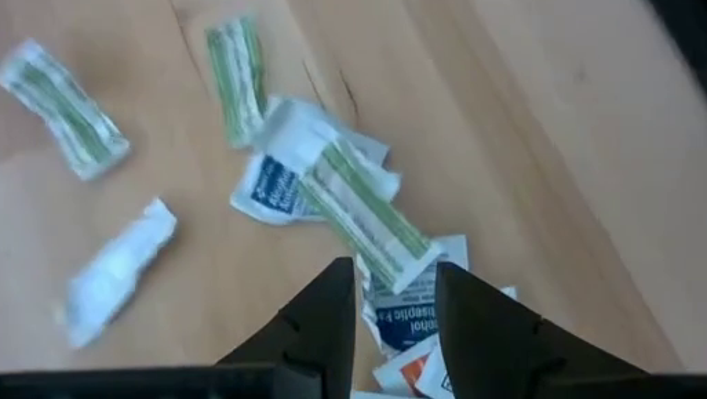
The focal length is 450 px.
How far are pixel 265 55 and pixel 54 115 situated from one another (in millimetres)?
87

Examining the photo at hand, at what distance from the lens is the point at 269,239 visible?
0.171 m

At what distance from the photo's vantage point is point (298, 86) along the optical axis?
0.182m

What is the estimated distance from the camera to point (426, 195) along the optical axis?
17.4 centimetres

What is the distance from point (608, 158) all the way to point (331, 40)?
0.400 feet

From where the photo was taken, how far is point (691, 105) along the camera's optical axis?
7.12 inches

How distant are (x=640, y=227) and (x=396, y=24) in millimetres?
127

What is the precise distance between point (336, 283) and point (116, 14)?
16.6cm

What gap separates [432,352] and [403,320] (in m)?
0.014

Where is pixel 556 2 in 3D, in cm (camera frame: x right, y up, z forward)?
(8.7, 8.4, 18.9)

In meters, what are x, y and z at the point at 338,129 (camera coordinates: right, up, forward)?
(-0.006, 0.028, 0.177)

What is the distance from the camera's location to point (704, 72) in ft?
0.601

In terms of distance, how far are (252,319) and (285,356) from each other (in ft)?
0.362

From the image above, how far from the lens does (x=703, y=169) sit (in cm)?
17.6

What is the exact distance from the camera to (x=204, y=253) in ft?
0.557

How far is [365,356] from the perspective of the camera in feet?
0.536

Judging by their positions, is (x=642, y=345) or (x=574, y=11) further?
(x=574, y=11)

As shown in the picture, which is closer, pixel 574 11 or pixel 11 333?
pixel 11 333

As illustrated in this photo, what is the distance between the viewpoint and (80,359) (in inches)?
6.42

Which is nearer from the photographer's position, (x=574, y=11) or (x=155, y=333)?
(x=155, y=333)

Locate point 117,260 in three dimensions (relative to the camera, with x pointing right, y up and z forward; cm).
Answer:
(-8.9, -2.3, 16.8)
